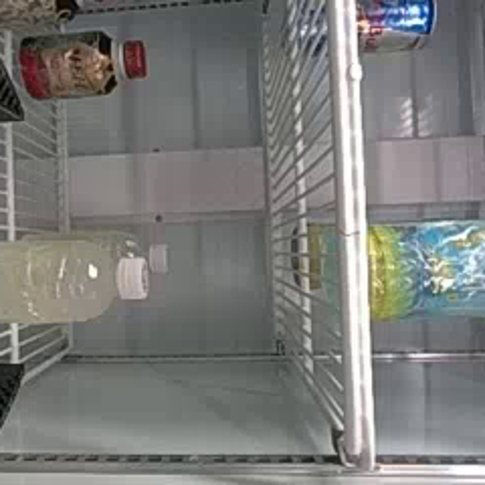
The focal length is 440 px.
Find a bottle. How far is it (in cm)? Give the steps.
Position in the image: (47, 279)
Edges: (36, 241), (37, 322)
Apparent size = √((37 - 36)² + (322 - 241)²) = 81 px
Real size ≈ 5.7 cm
Depth = focal length · real size / apparent size = 440 · 5.7 / 81 = 31.0 cm
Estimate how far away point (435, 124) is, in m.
0.581
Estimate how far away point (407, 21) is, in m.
0.406
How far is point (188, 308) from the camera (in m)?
0.597
